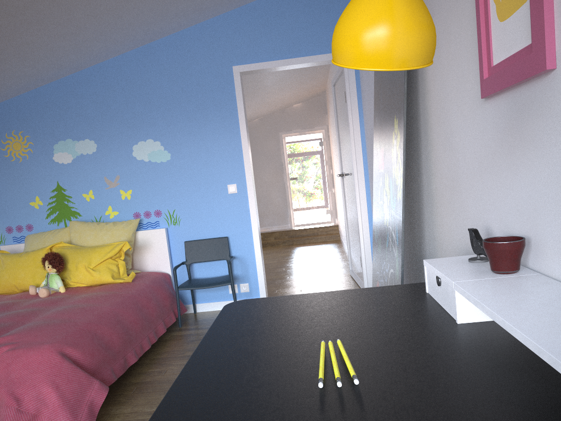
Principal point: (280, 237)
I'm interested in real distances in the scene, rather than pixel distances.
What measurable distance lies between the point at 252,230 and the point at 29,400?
2431mm

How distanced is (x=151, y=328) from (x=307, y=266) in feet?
14.4

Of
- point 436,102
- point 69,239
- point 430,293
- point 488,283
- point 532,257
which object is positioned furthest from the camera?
point 69,239

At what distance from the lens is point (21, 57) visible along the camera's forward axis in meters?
3.60

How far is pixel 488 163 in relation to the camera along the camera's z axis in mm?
1373

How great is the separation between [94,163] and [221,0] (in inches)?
70.4

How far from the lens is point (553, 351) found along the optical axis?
673mm

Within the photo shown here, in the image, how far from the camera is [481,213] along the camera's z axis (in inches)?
58.0

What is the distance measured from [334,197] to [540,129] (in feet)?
31.9

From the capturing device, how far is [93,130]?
14.2 ft

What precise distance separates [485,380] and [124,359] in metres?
2.54

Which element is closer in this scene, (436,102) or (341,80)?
(436,102)

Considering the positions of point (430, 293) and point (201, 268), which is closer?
point (430, 293)

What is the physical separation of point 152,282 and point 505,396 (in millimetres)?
3484

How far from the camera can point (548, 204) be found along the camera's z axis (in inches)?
41.4

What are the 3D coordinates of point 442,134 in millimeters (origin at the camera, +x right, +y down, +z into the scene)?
(604, -383, 1811)

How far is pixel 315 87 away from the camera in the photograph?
9.28m

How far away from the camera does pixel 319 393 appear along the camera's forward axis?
0.84m

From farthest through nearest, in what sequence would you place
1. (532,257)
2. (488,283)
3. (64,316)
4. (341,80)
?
(341,80), (64,316), (532,257), (488,283)

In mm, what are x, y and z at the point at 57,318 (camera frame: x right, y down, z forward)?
(-1319, 479, 2873)

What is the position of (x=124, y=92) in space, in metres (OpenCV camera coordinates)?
(-1.37, -1.27, 4.27)

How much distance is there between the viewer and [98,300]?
3.26 metres

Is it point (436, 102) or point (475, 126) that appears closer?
point (475, 126)
